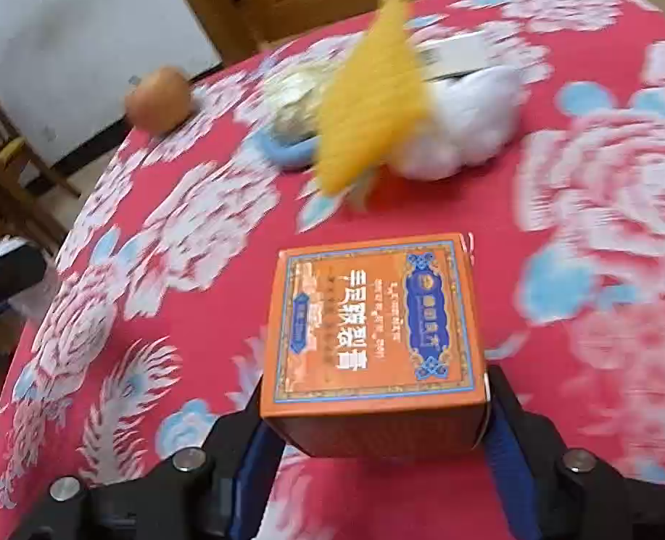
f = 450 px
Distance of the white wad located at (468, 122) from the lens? 186 mm.
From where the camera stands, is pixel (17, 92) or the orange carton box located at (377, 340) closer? The orange carton box located at (377, 340) is closer.
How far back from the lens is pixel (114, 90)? 1870 mm, roughly.
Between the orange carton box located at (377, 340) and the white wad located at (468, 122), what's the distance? Around 135 mm, point to point.
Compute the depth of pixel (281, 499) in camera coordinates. Looks like 152 mm.
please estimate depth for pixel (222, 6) Estimated at 1687 mm.
